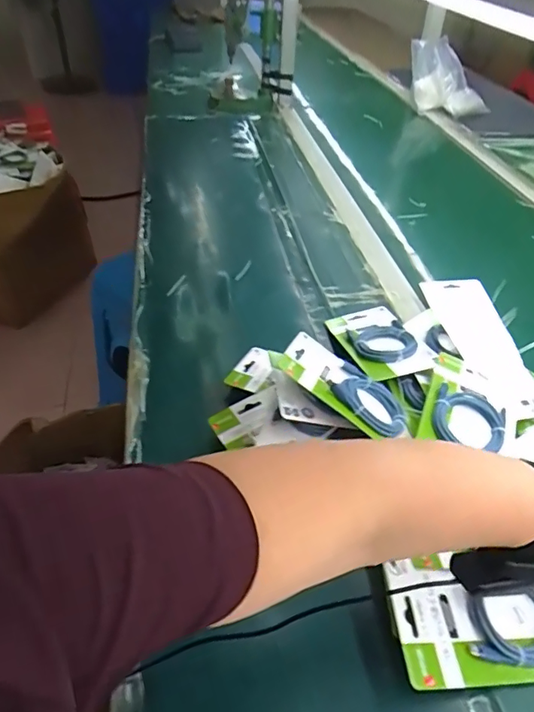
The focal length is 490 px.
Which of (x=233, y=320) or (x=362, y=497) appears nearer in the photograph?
(x=362, y=497)

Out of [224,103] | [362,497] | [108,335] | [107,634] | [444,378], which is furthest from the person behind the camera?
[224,103]

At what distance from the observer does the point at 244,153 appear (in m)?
1.289

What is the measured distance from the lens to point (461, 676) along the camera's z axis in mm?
381

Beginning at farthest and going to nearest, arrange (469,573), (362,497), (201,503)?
(469,573), (362,497), (201,503)

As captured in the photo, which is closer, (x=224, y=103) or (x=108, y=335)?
(x=108, y=335)

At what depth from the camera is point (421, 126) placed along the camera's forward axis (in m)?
1.594

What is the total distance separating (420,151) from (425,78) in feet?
0.740

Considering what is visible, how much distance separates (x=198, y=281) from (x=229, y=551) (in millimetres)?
633

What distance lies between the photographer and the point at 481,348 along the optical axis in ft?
2.220

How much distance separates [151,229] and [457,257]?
1.289 meters

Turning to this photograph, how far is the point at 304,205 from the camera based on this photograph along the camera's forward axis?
3.367ft

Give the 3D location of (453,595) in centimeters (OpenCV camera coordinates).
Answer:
(16.1, 20.7, 41.9)

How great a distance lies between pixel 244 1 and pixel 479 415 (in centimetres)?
138.5

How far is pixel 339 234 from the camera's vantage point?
37.54 inches

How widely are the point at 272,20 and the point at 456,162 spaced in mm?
735

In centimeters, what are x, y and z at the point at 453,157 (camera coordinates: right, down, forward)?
(63.1, -66.9, 163.9)

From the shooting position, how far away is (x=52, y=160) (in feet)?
5.743

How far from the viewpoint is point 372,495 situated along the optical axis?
27.2 centimetres

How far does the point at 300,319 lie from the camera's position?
747 mm

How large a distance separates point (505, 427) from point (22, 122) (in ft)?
7.772

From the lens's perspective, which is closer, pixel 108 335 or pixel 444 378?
pixel 444 378

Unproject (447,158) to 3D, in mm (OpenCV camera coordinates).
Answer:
(614, -671, 1648)
